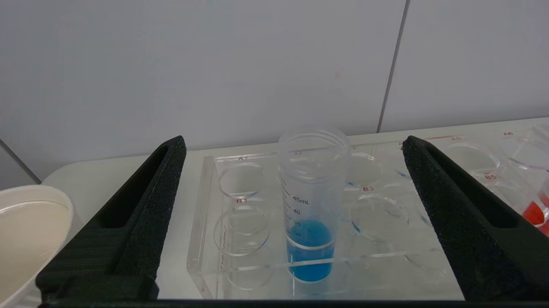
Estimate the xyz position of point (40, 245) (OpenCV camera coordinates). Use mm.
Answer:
(-118, 48, 140)

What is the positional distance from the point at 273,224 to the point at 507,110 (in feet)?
1.049

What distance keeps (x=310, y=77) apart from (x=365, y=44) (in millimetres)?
58

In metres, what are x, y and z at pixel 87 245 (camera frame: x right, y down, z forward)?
(-0.044, 0.023, 0.066)

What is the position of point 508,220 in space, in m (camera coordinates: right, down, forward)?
(0.065, 0.019, 0.075)

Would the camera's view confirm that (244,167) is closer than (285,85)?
Yes

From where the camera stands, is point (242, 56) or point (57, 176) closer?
point (242, 56)

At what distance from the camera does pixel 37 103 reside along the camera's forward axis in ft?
0.897

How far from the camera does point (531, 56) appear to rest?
27.9 cm

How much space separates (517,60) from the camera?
0.281 metres

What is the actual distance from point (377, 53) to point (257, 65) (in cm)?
11.6

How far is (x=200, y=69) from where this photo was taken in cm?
26.1

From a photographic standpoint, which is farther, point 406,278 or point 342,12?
point 342,12

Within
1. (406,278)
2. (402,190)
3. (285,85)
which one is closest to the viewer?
(406,278)

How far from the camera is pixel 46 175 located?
0.330m

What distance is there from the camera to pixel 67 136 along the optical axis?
0.298 meters

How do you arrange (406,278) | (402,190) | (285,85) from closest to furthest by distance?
(406,278) → (402,190) → (285,85)

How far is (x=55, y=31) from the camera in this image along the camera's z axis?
23.0cm

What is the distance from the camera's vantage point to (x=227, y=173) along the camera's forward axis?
9.37 inches

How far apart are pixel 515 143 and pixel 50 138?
1.505ft

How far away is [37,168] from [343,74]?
36.6 centimetres

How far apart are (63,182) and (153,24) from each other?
0.648 ft

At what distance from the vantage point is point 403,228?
201 millimetres
